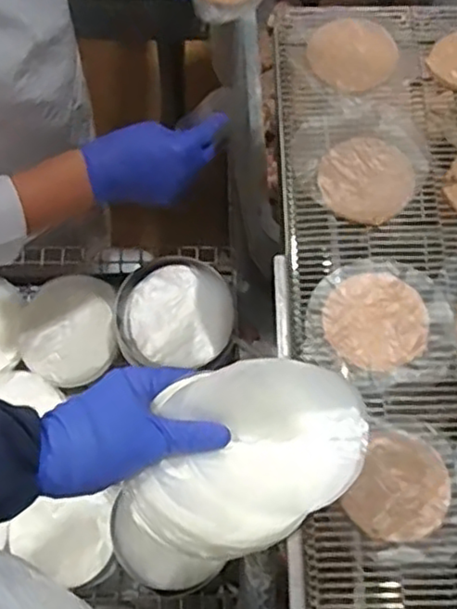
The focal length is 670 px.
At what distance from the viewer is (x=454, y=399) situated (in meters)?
0.559

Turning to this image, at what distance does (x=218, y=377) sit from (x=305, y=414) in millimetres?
66

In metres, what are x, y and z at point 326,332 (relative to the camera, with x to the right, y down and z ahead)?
(0.083, 0.024, 0.573)

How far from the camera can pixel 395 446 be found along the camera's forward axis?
21.42 inches

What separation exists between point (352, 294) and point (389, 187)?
11.0cm

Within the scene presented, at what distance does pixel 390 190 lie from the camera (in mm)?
617

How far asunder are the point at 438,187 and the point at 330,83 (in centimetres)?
14.7

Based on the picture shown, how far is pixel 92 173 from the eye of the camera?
2.127 feet

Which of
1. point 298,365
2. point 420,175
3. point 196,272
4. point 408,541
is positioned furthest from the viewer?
point 196,272

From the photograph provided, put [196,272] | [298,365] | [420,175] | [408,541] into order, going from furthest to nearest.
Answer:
1. [196,272]
2. [420,175]
3. [408,541]
4. [298,365]

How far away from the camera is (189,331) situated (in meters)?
0.813

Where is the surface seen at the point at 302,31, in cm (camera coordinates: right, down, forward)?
(7.4, -27.2, 66.9)

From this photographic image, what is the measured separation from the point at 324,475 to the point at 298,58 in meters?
0.417

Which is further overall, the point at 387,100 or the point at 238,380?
the point at 387,100

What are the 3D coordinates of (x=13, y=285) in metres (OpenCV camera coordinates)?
(-0.295, -0.025, 0.911)

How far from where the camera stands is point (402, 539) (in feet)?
1.699

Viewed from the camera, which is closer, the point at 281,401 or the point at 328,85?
the point at 281,401

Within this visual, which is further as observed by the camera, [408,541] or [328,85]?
[328,85]

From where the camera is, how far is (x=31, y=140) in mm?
697

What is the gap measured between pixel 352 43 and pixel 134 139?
231 mm

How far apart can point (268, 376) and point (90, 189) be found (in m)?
0.306

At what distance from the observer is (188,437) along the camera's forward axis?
460mm

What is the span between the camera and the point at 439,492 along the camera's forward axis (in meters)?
0.531
